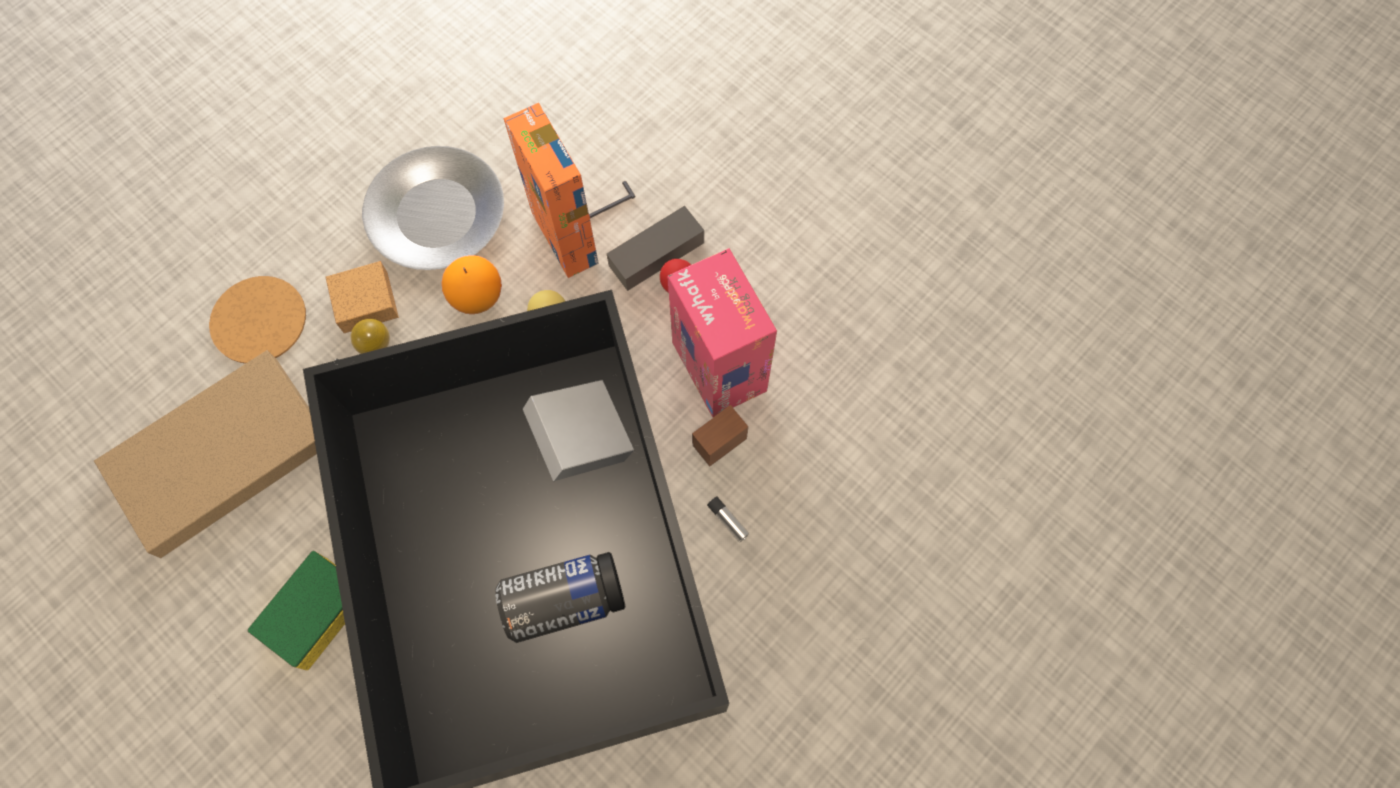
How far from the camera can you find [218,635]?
1.019 metres

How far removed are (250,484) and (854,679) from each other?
0.623 meters

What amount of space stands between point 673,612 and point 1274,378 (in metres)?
0.679

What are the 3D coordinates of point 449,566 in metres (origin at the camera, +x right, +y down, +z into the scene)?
(-0.248, 0.171, 1.038)

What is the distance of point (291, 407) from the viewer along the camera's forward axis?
106.9 cm

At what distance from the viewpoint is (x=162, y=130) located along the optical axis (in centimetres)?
121.7

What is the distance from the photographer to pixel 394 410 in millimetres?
1095

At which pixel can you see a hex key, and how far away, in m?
(617, 202), 1.177 m

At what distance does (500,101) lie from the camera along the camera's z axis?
123.0cm

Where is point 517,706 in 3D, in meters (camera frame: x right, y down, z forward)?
(-0.173, 0.296, 0.993)

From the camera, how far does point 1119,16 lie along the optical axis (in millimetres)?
1270

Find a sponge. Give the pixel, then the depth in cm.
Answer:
(302, 614), 98.9 cm

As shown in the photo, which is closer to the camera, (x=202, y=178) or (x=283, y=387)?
(x=283, y=387)

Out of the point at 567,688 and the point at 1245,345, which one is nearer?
the point at 567,688

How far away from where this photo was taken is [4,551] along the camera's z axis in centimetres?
104.8

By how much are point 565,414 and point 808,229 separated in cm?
35.6

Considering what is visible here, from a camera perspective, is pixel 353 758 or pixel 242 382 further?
pixel 242 382

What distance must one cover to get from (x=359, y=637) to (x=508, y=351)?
31.2 cm

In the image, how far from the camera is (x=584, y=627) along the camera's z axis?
40.07 inches
